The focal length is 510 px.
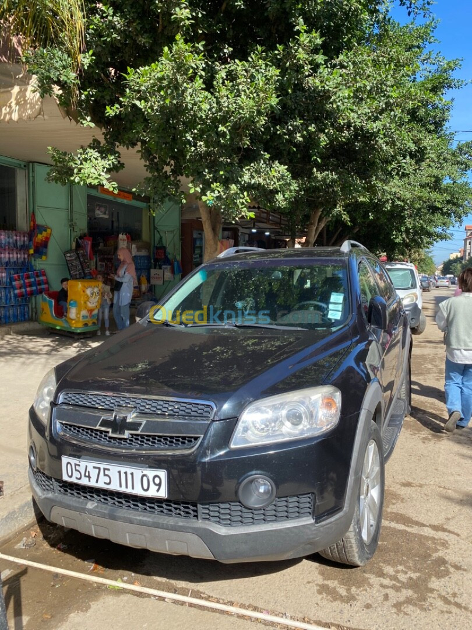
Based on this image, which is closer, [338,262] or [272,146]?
[338,262]

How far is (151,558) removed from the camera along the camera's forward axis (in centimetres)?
297

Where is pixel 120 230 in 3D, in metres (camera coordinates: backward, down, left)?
(-13.70, -2.28, 3.09)

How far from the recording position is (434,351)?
10.2m

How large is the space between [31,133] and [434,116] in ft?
43.8

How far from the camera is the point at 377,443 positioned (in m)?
2.92

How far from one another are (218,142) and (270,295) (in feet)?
9.42

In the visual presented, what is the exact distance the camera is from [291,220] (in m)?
16.5

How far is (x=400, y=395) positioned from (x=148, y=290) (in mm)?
11046

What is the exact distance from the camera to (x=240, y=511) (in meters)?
2.28

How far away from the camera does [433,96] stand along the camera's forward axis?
909cm

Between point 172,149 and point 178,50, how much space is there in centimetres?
109

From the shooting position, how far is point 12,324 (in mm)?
10062

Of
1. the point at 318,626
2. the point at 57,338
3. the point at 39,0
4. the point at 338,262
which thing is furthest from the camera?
the point at 57,338

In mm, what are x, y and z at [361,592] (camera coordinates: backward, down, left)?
(-2607, 1420, -642)

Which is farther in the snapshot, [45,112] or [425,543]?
[45,112]

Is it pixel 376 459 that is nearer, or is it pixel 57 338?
pixel 376 459

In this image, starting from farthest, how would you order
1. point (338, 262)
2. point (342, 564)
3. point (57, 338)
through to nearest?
point (57, 338)
point (338, 262)
point (342, 564)

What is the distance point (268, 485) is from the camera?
7.41ft

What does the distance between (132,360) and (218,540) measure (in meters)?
1.12

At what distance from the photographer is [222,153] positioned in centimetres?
587

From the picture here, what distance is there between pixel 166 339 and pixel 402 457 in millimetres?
2522

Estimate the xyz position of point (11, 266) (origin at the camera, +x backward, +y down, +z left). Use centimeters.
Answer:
(-1028, -98, 452)
